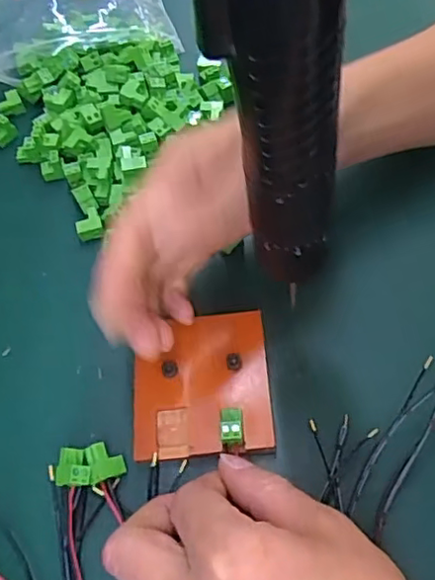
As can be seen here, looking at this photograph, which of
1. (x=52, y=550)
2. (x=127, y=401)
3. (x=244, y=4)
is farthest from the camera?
(x=127, y=401)

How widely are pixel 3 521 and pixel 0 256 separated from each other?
0.160 meters

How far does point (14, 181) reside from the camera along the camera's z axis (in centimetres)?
42.4

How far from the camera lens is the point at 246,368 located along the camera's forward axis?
1.113 ft

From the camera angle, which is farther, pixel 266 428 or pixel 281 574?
pixel 266 428

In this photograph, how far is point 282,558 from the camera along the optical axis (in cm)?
23.1

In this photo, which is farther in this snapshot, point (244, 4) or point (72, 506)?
point (72, 506)

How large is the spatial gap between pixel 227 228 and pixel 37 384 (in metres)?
0.153

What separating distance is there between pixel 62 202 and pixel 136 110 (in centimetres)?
8.1

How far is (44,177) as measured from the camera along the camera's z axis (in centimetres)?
42.0

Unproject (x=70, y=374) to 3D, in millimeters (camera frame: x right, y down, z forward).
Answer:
(-83, 48, 358)

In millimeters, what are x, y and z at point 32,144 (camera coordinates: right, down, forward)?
(-125, -98, 414)

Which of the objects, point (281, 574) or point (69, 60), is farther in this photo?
point (69, 60)

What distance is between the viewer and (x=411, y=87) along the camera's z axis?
335 mm

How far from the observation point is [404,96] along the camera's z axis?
33.3 cm

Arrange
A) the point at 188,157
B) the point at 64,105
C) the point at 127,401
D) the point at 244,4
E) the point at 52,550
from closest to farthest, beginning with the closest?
the point at 244,4
the point at 188,157
the point at 52,550
the point at 127,401
the point at 64,105

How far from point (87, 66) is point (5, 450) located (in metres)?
0.278

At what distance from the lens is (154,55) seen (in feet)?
1.492

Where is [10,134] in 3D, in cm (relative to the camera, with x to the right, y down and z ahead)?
(-14.7, -11.1, 43.7)

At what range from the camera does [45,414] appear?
34.8 centimetres

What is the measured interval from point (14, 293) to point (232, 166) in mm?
180

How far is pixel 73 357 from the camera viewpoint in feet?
1.190

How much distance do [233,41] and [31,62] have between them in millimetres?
338
